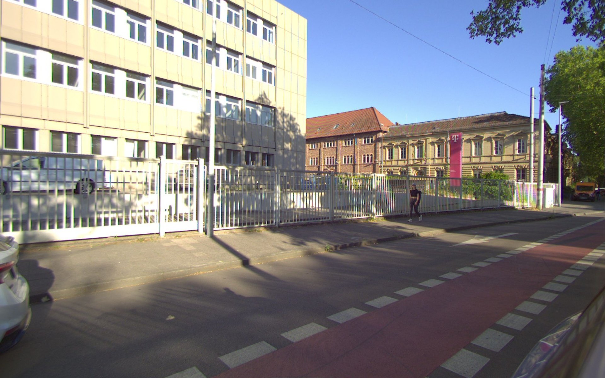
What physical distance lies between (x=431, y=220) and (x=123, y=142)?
75.2 ft

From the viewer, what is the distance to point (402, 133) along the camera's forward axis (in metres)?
54.9

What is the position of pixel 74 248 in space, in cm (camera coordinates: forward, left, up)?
(672, 481, -130)

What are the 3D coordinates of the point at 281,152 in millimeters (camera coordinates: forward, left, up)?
(37052, 2017, 3789)

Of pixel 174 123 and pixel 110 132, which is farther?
pixel 174 123

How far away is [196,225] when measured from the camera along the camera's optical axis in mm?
8870

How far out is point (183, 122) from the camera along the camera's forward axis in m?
28.3

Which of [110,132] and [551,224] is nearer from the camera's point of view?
[551,224]

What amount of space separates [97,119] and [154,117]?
14.0ft

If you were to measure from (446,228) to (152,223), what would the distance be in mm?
10035

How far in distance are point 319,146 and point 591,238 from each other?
5961cm

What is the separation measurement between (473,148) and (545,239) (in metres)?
43.2

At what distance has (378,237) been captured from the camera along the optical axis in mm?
9316

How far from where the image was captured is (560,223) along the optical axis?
14.3 meters

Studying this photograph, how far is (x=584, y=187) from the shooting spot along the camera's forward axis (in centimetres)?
3992

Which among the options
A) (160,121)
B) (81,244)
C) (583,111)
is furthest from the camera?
(583,111)

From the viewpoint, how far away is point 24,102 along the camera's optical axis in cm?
2042

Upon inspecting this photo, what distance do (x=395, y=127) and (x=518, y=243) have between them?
53.9m

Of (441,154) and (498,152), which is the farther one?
(441,154)

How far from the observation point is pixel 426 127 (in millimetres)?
54335

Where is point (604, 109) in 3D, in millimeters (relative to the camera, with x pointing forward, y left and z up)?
(40196, -39357, 9366)

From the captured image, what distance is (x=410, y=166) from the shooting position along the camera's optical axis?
178ft

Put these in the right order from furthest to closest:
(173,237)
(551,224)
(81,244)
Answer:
(551,224) → (173,237) → (81,244)
